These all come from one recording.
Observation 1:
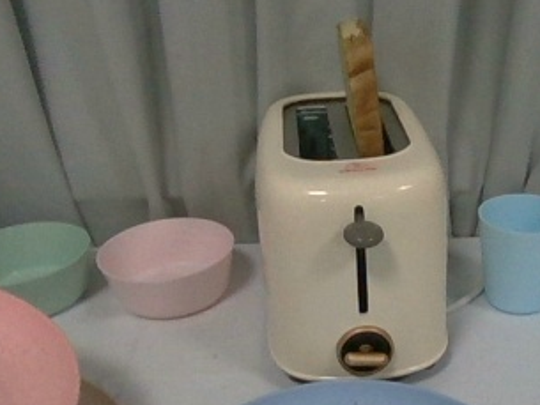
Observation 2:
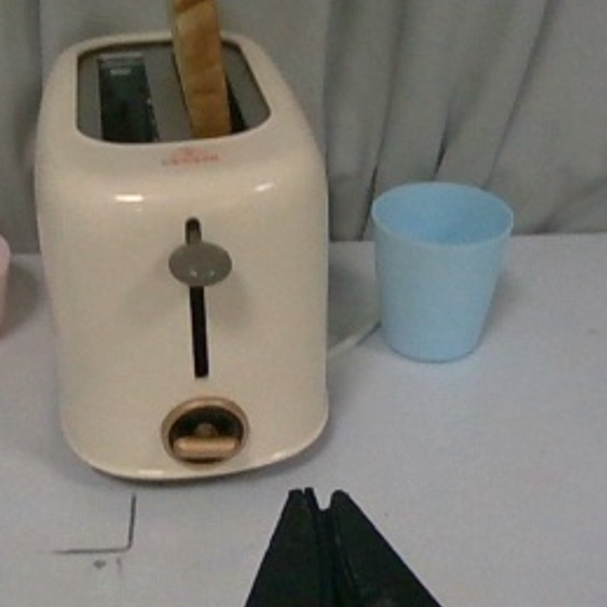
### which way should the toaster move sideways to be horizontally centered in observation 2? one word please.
Right

